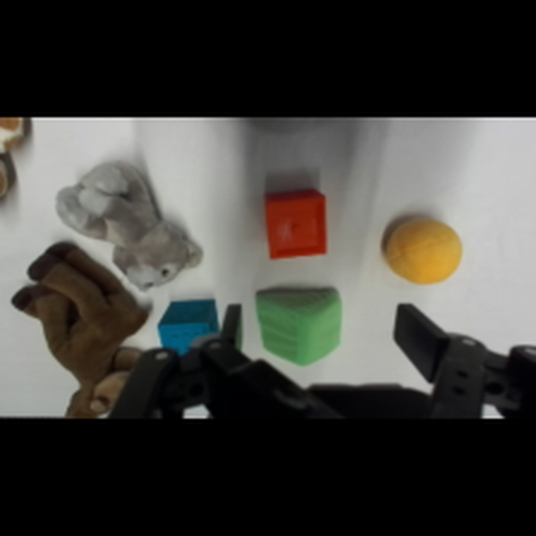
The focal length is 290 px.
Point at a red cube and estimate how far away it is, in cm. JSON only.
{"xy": [295, 223], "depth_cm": 28.0}
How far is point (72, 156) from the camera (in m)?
0.301
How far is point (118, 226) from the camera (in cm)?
27.4
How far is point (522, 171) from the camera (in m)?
0.310
